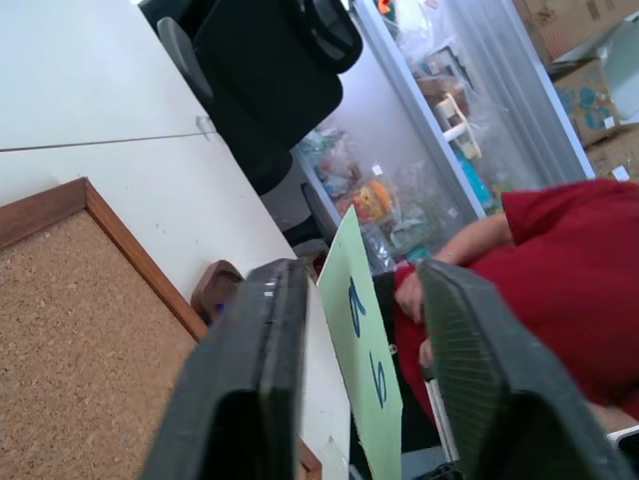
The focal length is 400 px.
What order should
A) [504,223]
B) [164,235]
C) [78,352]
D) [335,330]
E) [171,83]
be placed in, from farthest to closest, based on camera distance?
[504,223] → [171,83] → [164,235] → [78,352] → [335,330]

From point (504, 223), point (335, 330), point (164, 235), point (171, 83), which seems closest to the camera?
point (335, 330)

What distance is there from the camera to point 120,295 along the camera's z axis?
23.9 centimetres

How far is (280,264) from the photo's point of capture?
96 millimetres

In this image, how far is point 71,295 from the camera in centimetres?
20.7

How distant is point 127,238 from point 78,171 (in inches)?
2.54

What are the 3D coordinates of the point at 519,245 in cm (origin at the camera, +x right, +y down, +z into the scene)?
(41.7, 0.6, 82.2)

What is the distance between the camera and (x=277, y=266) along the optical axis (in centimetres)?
9.3

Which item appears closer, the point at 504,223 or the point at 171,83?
the point at 171,83

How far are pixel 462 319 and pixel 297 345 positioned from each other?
3.2 cm

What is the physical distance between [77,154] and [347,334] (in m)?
0.262

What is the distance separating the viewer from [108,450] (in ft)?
0.597

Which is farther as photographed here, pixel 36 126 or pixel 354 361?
pixel 36 126

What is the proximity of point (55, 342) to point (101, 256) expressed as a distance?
0.068 meters

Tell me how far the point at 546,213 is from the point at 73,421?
0.870 meters

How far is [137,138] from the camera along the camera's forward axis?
0.377 meters

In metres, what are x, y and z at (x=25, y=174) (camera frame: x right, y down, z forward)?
(-0.177, -0.041, 0.235)

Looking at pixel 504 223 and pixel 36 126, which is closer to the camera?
pixel 36 126

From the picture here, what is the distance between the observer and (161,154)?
1.329 ft

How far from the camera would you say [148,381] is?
22.5cm

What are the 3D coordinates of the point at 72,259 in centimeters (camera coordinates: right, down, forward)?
(-13.8, 0.9, 21.9)

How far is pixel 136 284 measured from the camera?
257mm

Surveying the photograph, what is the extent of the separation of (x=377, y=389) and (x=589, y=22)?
147.4 cm
